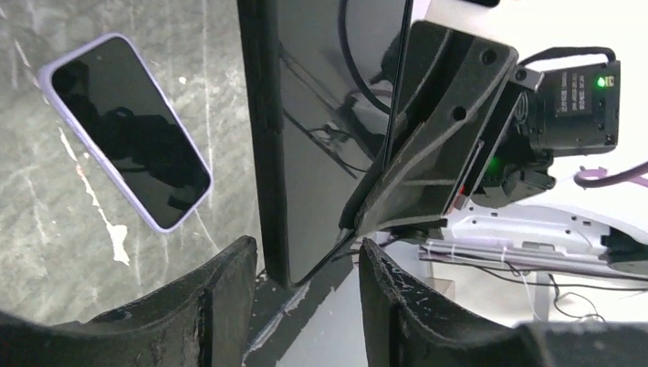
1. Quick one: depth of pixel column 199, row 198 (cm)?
36.1 centimetres.
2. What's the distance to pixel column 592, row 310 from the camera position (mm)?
832 millimetres.
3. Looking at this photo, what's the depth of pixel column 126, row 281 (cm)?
31.3 centimetres.
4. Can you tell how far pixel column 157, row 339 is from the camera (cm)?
6.0 centimetres.
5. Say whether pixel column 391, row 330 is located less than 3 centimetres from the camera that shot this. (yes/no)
No.
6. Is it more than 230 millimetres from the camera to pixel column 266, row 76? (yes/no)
No.
